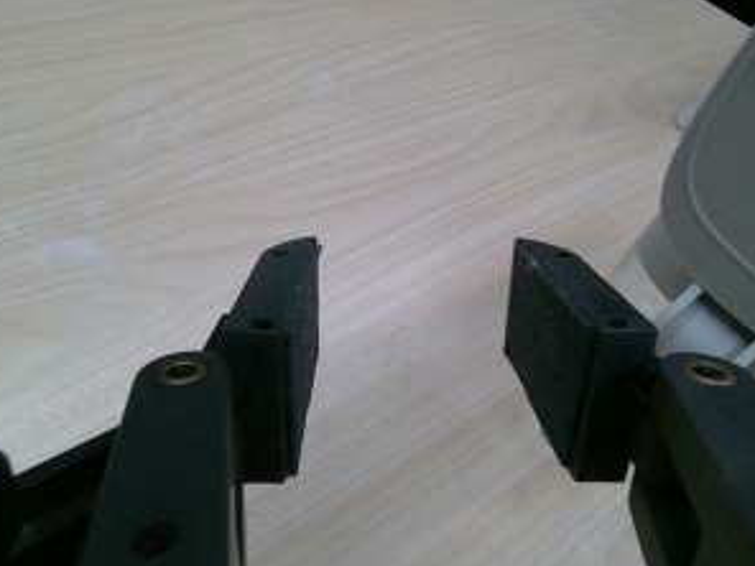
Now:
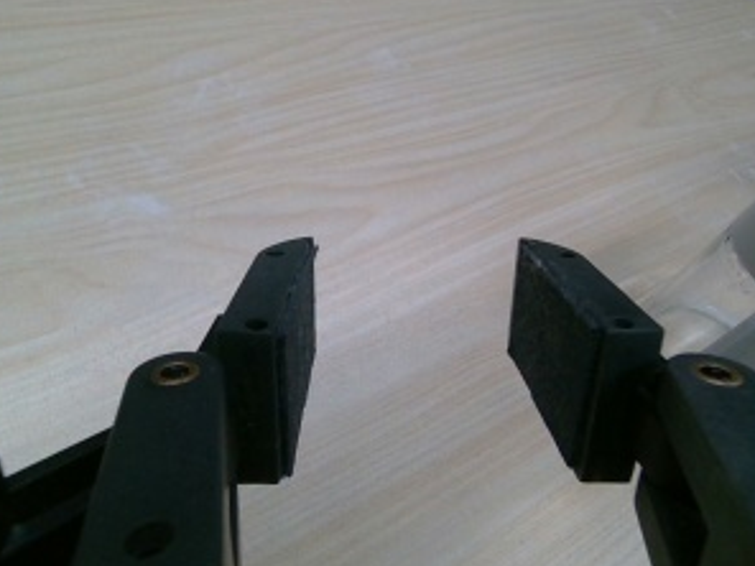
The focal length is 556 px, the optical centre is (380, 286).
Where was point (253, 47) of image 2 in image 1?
[191, 80]
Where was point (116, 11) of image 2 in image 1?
[52, 54]
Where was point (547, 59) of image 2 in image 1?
[487, 71]
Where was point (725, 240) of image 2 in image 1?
[634, 252]
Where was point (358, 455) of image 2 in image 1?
[294, 482]
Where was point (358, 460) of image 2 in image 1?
[294, 487]
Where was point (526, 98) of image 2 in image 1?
[466, 111]
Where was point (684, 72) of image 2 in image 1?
[625, 74]
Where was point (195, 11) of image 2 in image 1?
[132, 48]
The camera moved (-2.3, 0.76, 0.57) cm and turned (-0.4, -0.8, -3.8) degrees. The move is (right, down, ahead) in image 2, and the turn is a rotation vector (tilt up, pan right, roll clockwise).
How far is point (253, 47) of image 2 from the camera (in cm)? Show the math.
In image 1: (191, 80)
Lens distortion: small
Without the rotation = (191, 80) rotated by (0.4, 0.8, 3.8) degrees = (213, 65)
Disparity in x = 213 - 253 = -40 px
Pixels from centre = 213 - 380 = -167 px
Depth = (focal length * move right - pixels from centre * move ahead) / disparity = (556 * (-2.3) - (-167) * 0.57) / (-40) = (-1278.8 - (-95.19)) / (-40) = -1183.61 / (-40) = 29.6 cm
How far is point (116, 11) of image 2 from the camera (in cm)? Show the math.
In image 1: (52, 54)
Lens distortion: small
Without the rotation = (52, 54) rotated by (0.4, 0.8, 3.8) degrees = (77, 30)
Disparity in x = 77 - 116 = -39 px
Pixels from centre = 77 - 380 = -303 px
Depth = (focal length * move right - pixels from centre * move ahead) / disparity = (556 * (-2.3) - (-303) * 0.57) / (-39) = (-1278.8 - (-172.71)) / (-39) = -1106.09 / (-39) = 28.4 cm
